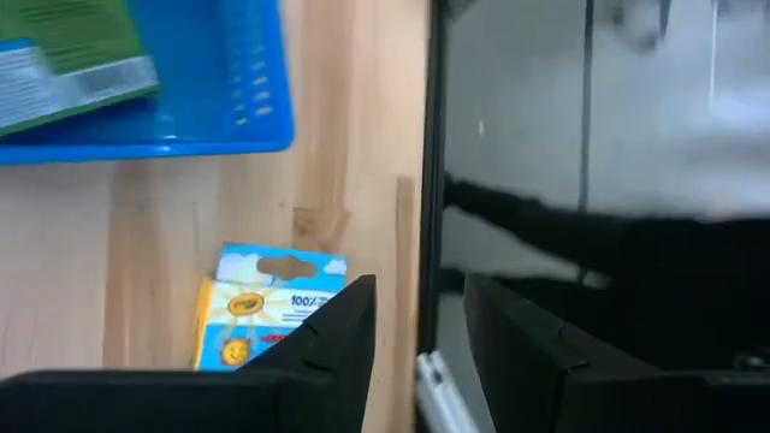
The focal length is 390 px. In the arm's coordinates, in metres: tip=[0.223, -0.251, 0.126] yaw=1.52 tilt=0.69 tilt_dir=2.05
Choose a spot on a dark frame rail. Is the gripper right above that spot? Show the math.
Dark frame rail: pixel (430, 181)
Where the gripper would land: (275, 252)
Offset right in the image ≈ 0.119 m
Offset up in the image ≈ 0.044 m
Image right, in the arm's axes = (cos(yaw), sin(yaw)) = (cos(1.52), sin(1.52)) = (0.051, 0.999)
Image up, in the arm's axes = (-sin(yaw), cos(yaw)) = (-0.999, 0.051)
Move = offset right × image right + offset up × image up = 0.119 × (0.051, 0.999) + 0.044 × (-0.999, 0.051) = (-0.038, 0.121) m
New position = tip + move = (0.223, -0.251) + (-0.038, 0.121) = (0.185, -0.130) m
Distance to move = √((-0.038)² + 0.121²) = 0.127 m
Lined up (within 0.02 m)? 0.127 ≥ 0.02, so no
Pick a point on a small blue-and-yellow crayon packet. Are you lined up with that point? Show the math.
Small blue-and-yellow crayon packet: pixel (261, 308)
Where the gripper would land: (275, 252)
Offset right in the image ≈ -0.013 m
Offset up in the image ≈ -0.025 m
Image right, in the arm's axes = (cos(yaw), sin(yaw)) = (cos(1.52), sin(1.52)) = (0.051, 0.999)
Image up, in the arm's axes = (-sin(yaw), cos(yaw)) = (-0.999, 0.051)
Move = offset right × image right + offset up × image up = -0.013 × (0.051, 0.999) + (-0.025) × (-0.999, 0.051) = (0.024, -0.014) m
New position = tip + move = (0.223, -0.251) + (0.024, -0.014) = (0.247, -0.265) m
Distance to move = √(0.024² + (-0.014)²) = 0.028 m
Lined up (within 0.02 m)? 0.028 ≥ 0.02, so no
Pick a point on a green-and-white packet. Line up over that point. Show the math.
Green-and-white packet: pixel (60, 54)
Where the gripper would land: (275, 252)
Offset right in the image ≈ -0.087 m
Offset up in the image ≈ 0.082 m
Image right, in the arm's axes = (cos(yaw), sin(yaw)) = (cos(1.52), sin(1.52)) = (0.051, 0.999)
Image up, in the arm's axes = (-sin(yaw), cos(yaw)) = (-0.999, 0.051)
Move = offset right × image right + offset up × image up = -0.087 × (0.051, 0.999) + 0.082 × (-0.999, 0.051) = (-0.086, -0.083) m
New position = tip + move = (0.223, -0.251) + (-0.086, -0.083) = (0.137, -0.334) m
Distance to move = √((-0.086)² + (-0.083)²) = 0.120 m
Lined up before moving (within 0.02 m)? 0.120 ≥ 0.02, so no
